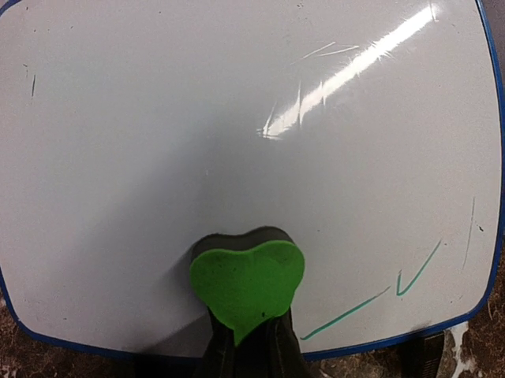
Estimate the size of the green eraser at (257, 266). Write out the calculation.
True size ≈ 3.6 cm
Edges: (204, 302), (293, 242)
Apparent size = sqrt((293 - 204)^2 + (302 - 242)^2) = 107 px
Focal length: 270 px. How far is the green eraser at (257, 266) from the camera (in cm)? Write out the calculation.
Distance from the camera = focal length * true size / apparent size = 270 * 3.6 / 107 = 9.1 cm
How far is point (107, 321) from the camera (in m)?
0.110
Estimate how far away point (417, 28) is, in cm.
9.2
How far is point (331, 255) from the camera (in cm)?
10.4
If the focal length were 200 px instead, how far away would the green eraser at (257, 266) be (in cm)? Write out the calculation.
Distance from the camera = focal length * true size / apparent size = 200 * 3.6 / 107 = 6.7 cm
